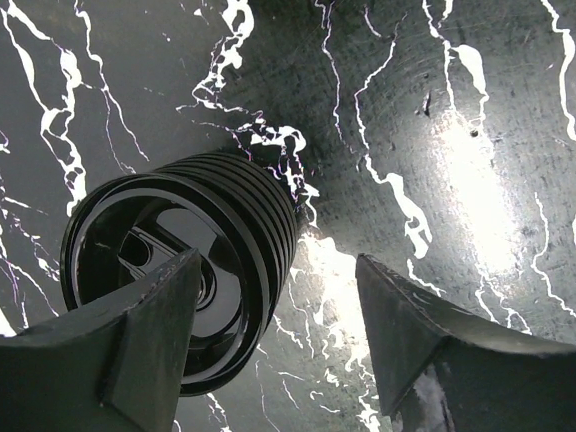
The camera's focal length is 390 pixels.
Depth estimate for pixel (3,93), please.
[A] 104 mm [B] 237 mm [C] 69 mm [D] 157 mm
B
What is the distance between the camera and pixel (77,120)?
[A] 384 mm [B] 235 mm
B
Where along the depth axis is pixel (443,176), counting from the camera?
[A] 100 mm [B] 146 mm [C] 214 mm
C
